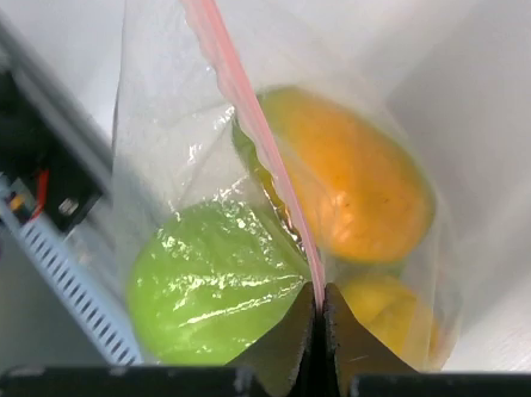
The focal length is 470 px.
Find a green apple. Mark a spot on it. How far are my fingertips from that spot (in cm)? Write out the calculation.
Where the fingertips would meet: pixel (317, 298), depth: about 14.9 cm
Green apple: pixel (218, 274), depth: about 20.5 cm
Ahead = object depth - fingertip depth = 20.5 - 14.9 = 5.6 cm
Right of the fingertips: about -4.4 cm
Down from the fingertips: about -0.4 cm
Total distance = sqrt(ahead^2 + right^2 + down^2) = sqrt(5.6^2 + (-4.4)^2 + (-0.4)^2) = 7.1 cm
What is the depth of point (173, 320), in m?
0.208
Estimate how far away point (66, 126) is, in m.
0.484
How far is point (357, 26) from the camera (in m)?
0.385
